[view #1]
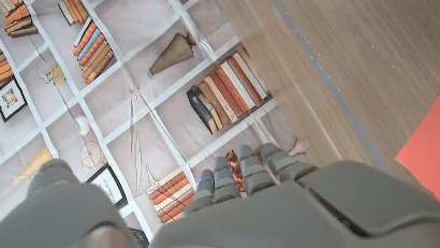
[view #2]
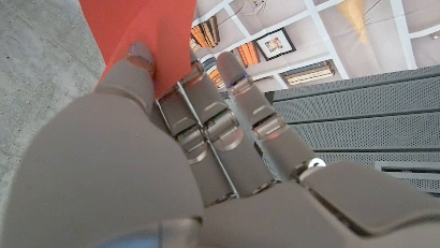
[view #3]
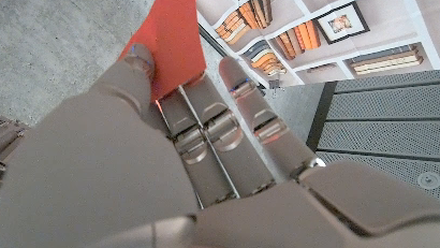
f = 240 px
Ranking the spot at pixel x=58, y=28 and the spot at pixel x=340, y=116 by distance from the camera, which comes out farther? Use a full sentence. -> Of the pair the spot at pixel x=58, y=28 and the spot at pixel x=340, y=116, the one farther out is the spot at pixel x=340, y=116.
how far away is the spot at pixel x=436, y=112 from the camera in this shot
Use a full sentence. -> Measured from the camera, the spot at pixel x=436, y=112 is 1.269 metres away.
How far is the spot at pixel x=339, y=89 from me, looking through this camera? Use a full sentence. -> The z-distance from the camera to the spot at pixel x=339, y=89 is 1.656 metres.
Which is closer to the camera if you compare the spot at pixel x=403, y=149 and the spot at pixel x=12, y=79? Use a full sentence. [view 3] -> In the comparison between the spot at pixel x=403, y=149 and the spot at pixel x=12, y=79, the closer to the camera is the spot at pixel x=12, y=79.
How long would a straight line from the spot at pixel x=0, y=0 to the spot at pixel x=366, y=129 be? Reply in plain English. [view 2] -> Straight-line distance, the spot at pixel x=0, y=0 to the spot at pixel x=366, y=129: 1.665 metres.
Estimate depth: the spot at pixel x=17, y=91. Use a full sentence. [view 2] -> The spot at pixel x=17, y=91 lies at roughly 0.654 metres from the camera.
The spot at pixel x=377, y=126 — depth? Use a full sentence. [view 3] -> The spot at pixel x=377, y=126 lies at roughly 1.403 metres from the camera.
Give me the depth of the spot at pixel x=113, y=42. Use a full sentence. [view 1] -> The z-distance from the camera to the spot at pixel x=113, y=42 is 0.646 metres.
